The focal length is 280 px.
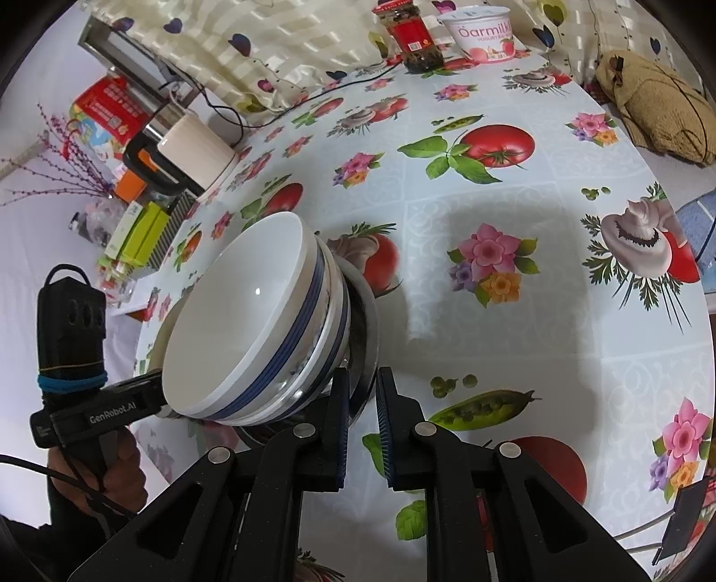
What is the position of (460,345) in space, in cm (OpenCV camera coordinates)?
(5.7, 2.2, 14.4)

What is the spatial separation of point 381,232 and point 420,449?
0.548 ft

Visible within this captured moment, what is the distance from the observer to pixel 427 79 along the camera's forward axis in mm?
291

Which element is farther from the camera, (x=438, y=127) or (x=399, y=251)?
(x=438, y=127)

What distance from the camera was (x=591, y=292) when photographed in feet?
0.368

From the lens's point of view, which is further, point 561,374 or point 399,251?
point 399,251

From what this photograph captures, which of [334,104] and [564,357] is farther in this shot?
[334,104]

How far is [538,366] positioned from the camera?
11.6 cm

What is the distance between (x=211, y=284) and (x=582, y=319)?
221 mm

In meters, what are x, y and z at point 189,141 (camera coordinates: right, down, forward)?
(-0.341, -0.333, 0.413)

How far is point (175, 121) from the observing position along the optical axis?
0.384m

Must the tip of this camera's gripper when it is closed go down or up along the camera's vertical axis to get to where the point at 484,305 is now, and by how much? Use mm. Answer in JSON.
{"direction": "up", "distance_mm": 36}

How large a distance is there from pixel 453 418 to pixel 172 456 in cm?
32.2

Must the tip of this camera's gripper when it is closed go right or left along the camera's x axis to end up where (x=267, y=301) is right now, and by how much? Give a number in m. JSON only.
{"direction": "left", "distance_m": 0.056}

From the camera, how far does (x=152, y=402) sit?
0.384 ft

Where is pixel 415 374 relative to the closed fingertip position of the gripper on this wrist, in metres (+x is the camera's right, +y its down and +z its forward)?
(0.032, 0.003, 0.021)

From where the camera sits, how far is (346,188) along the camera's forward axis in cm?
25.3

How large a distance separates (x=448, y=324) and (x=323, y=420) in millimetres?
97

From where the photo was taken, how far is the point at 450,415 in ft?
0.429

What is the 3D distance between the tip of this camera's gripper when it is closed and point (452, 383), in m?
0.051

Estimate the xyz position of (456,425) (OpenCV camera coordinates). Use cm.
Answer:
(5.1, 6.3, 12.7)

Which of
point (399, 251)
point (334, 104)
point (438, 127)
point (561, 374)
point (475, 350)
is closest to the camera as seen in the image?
point (561, 374)

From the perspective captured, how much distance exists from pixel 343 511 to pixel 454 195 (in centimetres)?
22.9

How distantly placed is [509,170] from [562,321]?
122 mm

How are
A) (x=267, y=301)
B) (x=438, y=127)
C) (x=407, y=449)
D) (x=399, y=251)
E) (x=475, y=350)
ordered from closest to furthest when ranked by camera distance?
(x=407, y=449) → (x=475, y=350) → (x=267, y=301) → (x=399, y=251) → (x=438, y=127)

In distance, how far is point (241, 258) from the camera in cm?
15.7

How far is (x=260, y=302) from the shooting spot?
162 millimetres
